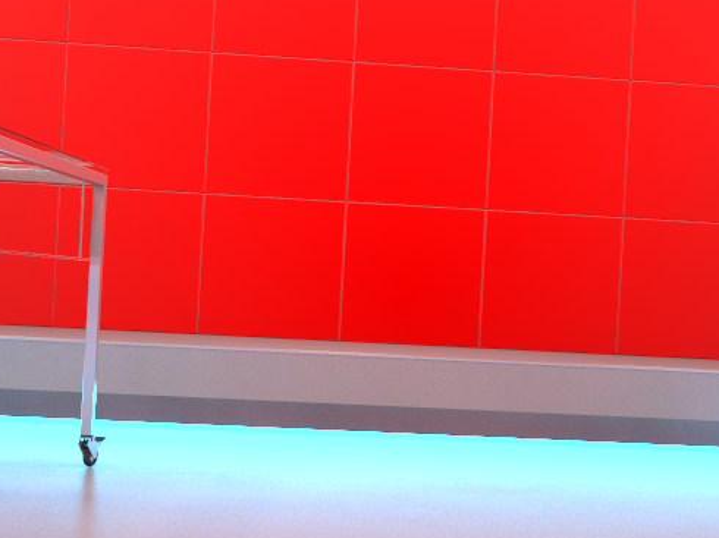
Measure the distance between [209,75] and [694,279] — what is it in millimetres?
1884

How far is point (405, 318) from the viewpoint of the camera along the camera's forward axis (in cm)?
467

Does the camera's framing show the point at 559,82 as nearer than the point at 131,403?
No

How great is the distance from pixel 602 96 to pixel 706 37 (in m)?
0.44

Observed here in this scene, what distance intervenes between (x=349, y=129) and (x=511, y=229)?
0.68 metres

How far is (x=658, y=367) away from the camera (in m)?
3.84

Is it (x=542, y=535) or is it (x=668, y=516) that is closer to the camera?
(x=542, y=535)

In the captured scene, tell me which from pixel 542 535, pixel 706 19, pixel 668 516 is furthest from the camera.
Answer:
pixel 706 19

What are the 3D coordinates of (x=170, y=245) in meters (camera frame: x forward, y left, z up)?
(4.70, 0.66, 0.08)

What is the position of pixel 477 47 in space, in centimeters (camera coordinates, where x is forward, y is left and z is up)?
(467, -42, 80)

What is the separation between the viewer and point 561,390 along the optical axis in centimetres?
385

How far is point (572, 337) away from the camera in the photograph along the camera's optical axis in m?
4.65

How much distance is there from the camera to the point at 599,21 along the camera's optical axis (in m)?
4.66

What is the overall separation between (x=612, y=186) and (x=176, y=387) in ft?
5.75

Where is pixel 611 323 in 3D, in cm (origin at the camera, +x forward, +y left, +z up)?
(464, -91, -20)

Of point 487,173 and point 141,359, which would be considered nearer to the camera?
point 141,359

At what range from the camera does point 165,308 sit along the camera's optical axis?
470 cm

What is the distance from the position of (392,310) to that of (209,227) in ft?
2.32

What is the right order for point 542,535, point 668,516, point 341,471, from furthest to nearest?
point 341,471, point 668,516, point 542,535

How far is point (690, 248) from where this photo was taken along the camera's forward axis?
15.2ft

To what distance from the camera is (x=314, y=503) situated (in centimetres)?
269

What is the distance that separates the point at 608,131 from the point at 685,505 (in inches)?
82.6

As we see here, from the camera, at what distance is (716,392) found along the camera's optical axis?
383cm
